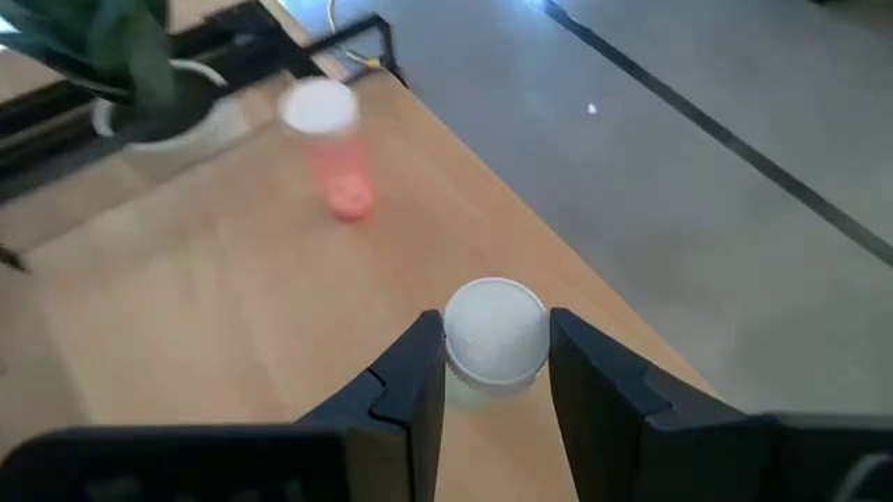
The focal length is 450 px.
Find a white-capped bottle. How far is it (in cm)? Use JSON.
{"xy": [491, 331], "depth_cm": 10.4}
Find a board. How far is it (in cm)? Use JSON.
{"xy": [209, 307], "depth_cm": 18.7}
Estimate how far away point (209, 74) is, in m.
0.348
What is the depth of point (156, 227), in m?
0.203
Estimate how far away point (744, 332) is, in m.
1.190
